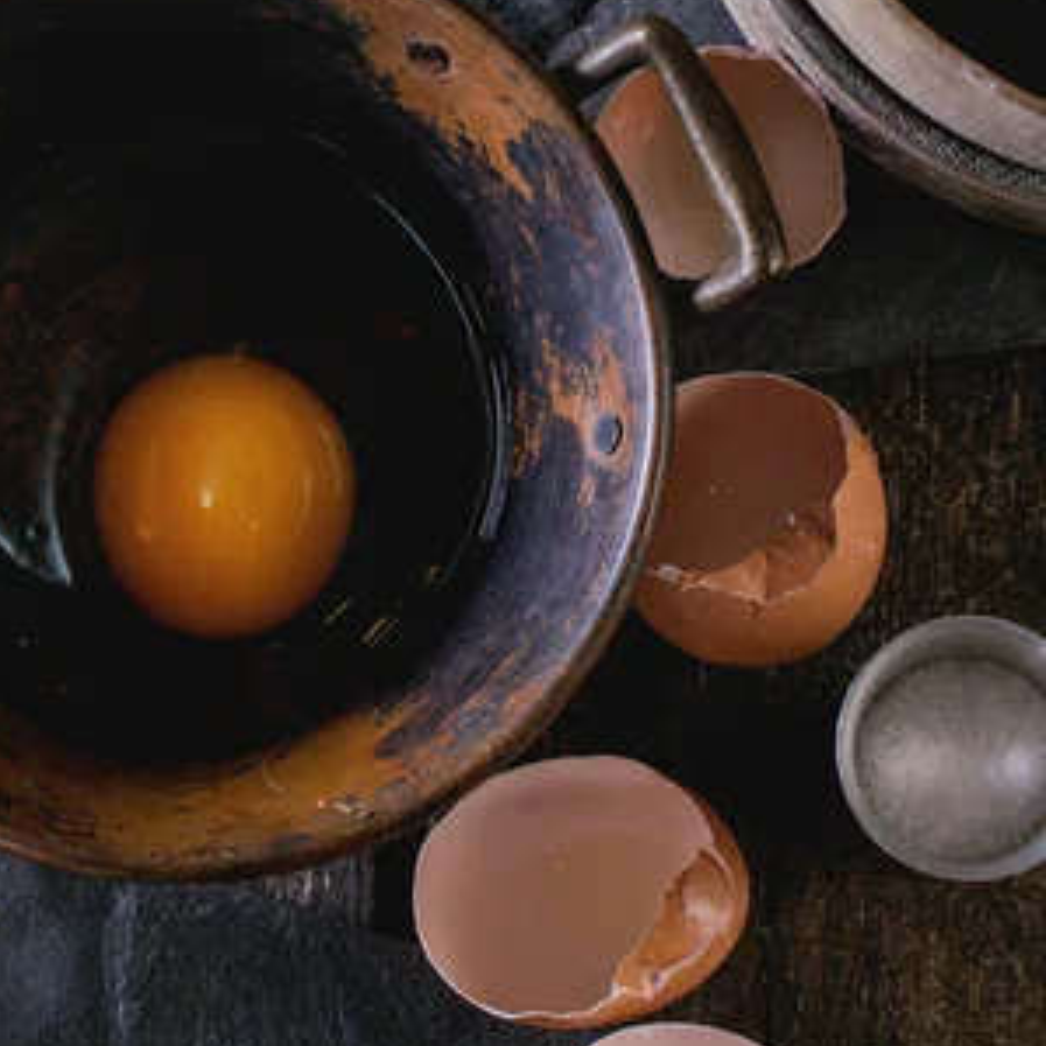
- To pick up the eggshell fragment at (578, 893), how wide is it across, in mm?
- About 49 mm across.
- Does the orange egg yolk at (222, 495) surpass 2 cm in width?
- yep
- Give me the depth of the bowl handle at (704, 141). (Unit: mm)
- Around 431 mm.
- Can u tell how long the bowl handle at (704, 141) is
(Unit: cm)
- It comes to about 3.8 cm.
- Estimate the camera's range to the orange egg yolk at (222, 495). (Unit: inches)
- It's 18.9 in away.
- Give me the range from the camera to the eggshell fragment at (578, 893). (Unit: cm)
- About 48.9 cm.
